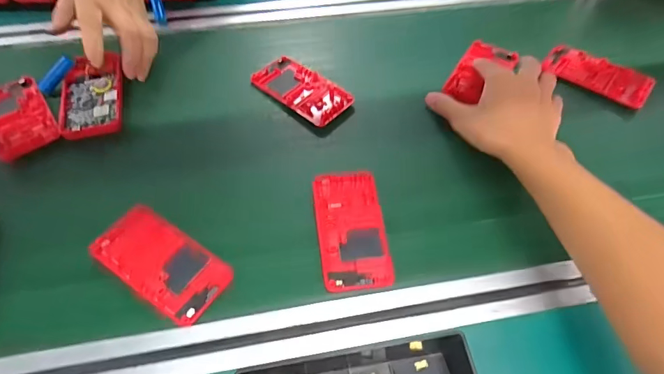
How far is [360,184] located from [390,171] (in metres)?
0.077

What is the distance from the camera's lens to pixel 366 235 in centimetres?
39.5

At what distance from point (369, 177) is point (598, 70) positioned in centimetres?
34.0

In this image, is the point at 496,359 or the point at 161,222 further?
the point at 161,222

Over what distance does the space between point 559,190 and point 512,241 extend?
102 millimetres

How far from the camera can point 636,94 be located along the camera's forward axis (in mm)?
502

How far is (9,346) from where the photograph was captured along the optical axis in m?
0.370

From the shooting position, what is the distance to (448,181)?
0.464 m

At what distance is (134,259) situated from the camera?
0.382m

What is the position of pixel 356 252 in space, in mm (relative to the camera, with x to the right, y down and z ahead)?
(22, 60, 386)

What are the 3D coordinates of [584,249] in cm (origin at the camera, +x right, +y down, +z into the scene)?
(19.6, 4.8, 33.1)

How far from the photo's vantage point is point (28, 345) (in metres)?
0.381

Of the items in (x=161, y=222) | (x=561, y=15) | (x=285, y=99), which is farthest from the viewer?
(x=561, y=15)

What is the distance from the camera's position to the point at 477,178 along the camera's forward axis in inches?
17.88

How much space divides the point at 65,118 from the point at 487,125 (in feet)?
1.475

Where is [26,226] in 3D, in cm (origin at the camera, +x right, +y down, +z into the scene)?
(-30.1, 3.9, 42.1)

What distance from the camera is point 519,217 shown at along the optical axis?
1.423 ft

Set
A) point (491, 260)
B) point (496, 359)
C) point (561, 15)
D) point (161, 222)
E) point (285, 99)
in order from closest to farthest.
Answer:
point (496, 359) → point (161, 222) → point (491, 260) → point (285, 99) → point (561, 15)

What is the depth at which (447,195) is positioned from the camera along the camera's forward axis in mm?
462

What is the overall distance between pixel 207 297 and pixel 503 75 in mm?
363

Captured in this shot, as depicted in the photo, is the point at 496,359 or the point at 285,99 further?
the point at 285,99

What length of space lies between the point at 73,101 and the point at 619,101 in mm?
634
